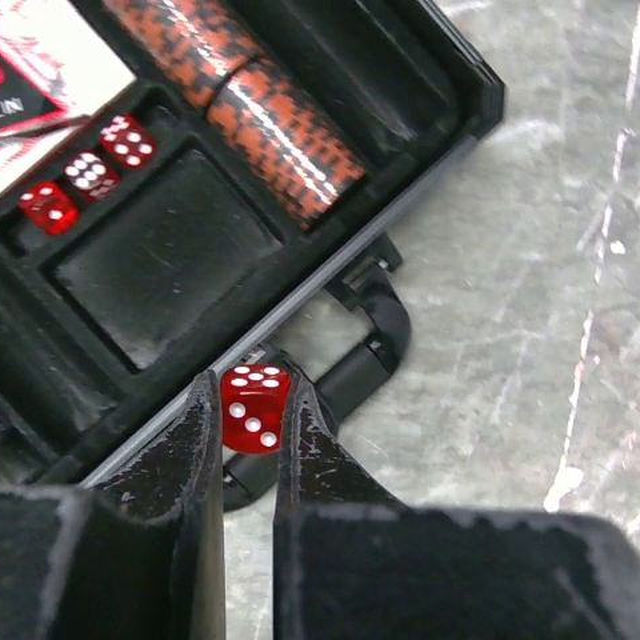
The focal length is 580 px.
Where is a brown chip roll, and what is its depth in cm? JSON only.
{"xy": [264, 114], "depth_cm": 24.5}
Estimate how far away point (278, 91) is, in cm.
24.6
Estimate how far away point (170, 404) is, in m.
0.24
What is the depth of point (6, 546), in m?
0.03
